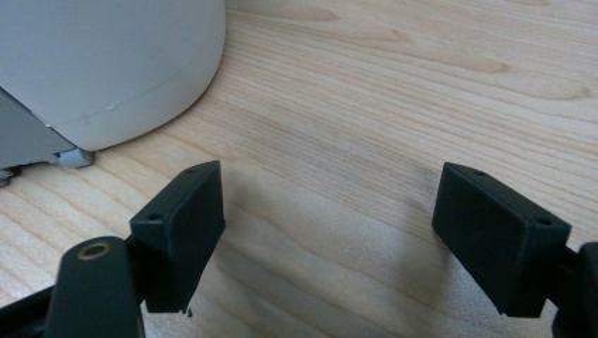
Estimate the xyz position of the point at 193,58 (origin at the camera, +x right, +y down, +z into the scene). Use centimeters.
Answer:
(-4.3, -4.6, 12.7)

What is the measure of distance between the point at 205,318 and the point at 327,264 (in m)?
0.045

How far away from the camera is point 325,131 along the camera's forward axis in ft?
0.439

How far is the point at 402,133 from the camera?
13.2 centimetres

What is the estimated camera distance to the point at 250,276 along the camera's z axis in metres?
0.108

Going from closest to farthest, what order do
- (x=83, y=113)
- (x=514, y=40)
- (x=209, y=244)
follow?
(x=209, y=244) → (x=83, y=113) → (x=514, y=40)

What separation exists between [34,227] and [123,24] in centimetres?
8.8

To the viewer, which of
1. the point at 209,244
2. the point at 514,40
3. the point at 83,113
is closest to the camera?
the point at 209,244

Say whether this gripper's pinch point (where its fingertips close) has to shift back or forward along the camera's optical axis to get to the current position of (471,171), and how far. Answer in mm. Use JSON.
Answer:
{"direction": "back", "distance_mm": 27}

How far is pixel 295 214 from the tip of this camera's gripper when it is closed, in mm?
16

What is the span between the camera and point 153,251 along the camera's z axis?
6.6 cm

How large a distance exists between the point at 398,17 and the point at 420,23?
12 mm

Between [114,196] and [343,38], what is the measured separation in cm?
13.2

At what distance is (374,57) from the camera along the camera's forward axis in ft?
0.502

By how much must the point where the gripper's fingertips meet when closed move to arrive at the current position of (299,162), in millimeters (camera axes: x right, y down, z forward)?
(-8, -9, 15)

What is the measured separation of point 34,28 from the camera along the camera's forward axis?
8.2cm

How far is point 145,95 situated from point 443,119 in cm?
12.4

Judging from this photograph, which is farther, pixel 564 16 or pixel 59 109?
pixel 564 16

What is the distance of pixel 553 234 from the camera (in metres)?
0.061

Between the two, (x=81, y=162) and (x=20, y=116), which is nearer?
(x=20, y=116)

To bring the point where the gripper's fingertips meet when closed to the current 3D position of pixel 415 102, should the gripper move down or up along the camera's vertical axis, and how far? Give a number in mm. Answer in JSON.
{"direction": "up", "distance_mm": 37}

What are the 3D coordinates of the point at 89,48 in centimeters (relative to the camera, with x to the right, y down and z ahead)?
(-6.4, -3.7, 9.3)

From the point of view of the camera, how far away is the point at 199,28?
0.124 meters

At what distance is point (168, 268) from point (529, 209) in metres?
0.080

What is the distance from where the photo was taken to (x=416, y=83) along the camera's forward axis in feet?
0.472

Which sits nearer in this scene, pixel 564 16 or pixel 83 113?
pixel 83 113

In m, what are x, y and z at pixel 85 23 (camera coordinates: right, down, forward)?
(-0.061, -0.042, 0.087)
